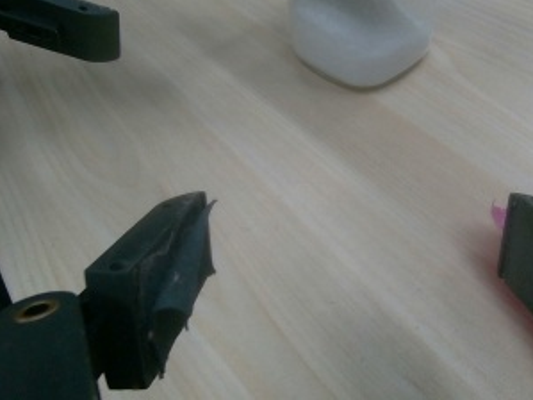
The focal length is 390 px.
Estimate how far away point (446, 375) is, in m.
0.132
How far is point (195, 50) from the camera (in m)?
0.251
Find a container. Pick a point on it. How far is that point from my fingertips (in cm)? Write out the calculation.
Where the fingertips would meet: pixel (348, 208), depth ≈ 11.2 cm
Container: pixel (362, 11), depth ≈ 18.6 cm
Ahead = object depth − fingertip depth = 18.6 − 11.2 = 7.4 cm
Right of the fingertips ≈ 1.3 cm
Down from the fingertips ≈ -9.0 cm
Distance = √(ahead² + right² + down²) = √(7.4² + 1.3² + (-9.0)²) = 11.7 cm
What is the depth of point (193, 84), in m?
0.230
